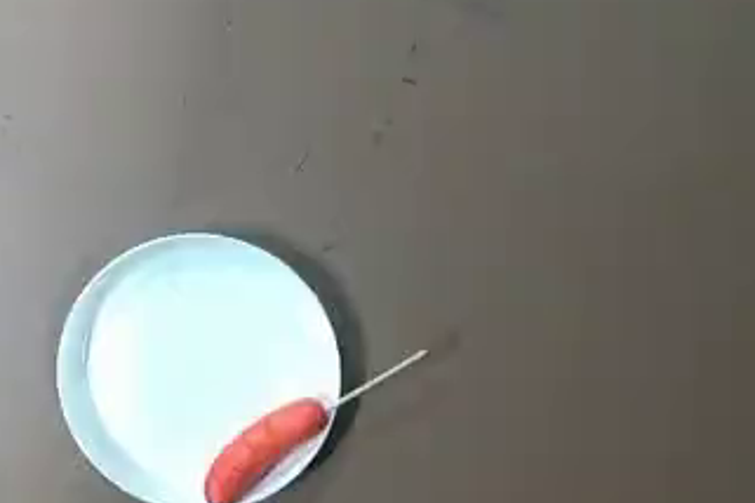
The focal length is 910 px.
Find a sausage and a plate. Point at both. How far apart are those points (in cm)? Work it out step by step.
Sausage: pixel (283, 431), depth ~ 57.8 cm
Plate: pixel (198, 332), depth ~ 59.5 cm
Gap in the image plane ~ 8.3 cm
Depth gap = 59.5 - 57.8 = 1.7 cm
Total distance = sqrt(gap in the image plane**2 + depth gap**2) = sqrt(8.3**2 + 1.7**2) = 8.5 cm
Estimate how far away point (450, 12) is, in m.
0.570
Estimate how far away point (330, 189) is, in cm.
58.6
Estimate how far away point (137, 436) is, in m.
0.606
